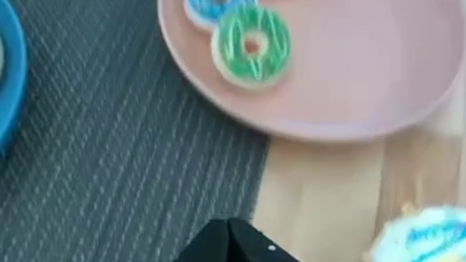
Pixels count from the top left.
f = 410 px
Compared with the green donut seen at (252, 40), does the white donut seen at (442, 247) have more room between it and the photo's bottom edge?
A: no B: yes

A

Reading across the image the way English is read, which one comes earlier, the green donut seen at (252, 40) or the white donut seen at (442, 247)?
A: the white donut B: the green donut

B

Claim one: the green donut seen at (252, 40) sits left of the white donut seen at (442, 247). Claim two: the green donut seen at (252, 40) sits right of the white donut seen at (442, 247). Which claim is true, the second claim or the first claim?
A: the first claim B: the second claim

A

